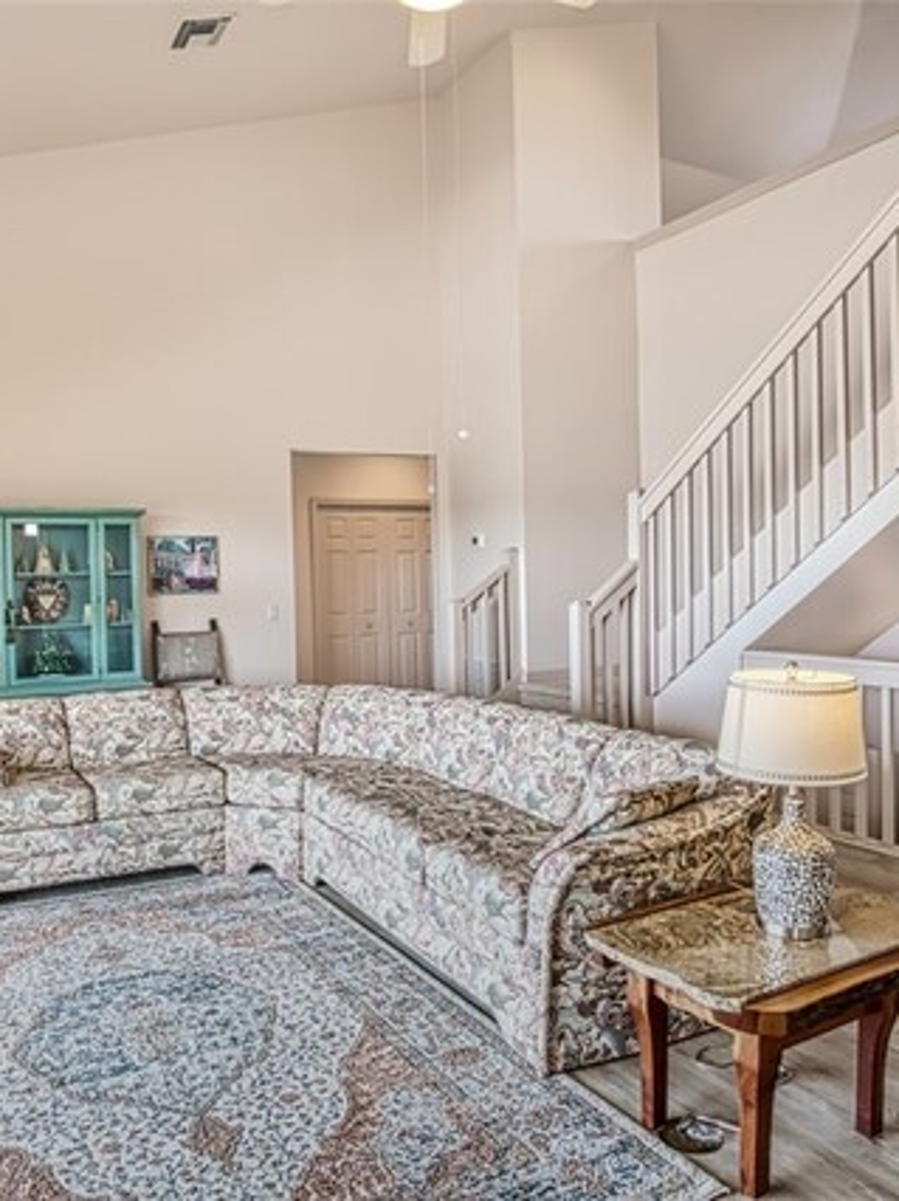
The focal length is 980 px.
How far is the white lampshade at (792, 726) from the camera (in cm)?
226.8
